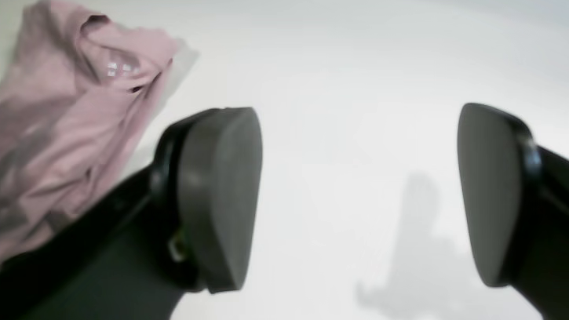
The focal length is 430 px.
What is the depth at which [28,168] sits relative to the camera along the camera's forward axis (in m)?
0.328

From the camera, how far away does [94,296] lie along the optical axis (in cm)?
6.8

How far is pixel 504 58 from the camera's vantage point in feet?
1.067

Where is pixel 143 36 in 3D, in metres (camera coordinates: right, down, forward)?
(-0.113, -0.101, 0.371)

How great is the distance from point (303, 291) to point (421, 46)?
0.214 metres

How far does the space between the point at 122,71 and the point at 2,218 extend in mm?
129

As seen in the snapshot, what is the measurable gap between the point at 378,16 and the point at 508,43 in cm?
11.2

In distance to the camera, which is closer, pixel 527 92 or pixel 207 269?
pixel 207 269

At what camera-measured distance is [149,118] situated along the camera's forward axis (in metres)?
0.352

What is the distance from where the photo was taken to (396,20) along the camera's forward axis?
35.7 cm

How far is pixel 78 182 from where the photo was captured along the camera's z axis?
0.333 meters

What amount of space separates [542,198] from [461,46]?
302mm

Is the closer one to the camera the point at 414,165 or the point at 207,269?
the point at 207,269

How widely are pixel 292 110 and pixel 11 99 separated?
21.7 centimetres

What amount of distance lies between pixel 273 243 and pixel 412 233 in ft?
0.311

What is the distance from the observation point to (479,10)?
347 millimetres

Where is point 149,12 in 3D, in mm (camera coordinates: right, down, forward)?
(-116, -131, 398)

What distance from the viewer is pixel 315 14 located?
1.219ft

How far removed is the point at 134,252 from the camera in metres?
0.076

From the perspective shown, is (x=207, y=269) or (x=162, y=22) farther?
(x=162, y=22)

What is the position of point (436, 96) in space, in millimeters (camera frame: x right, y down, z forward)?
(119, -50, 321)
